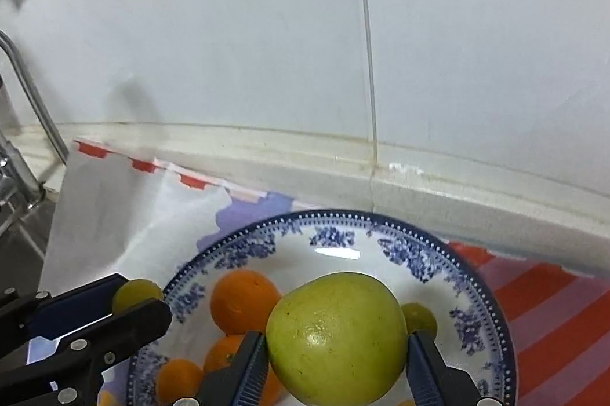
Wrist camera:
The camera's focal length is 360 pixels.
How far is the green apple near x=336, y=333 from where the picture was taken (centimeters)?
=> In this image, the depth of the green apple near x=336, y=333 is roughly 9.9 cm.
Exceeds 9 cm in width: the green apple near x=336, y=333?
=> no
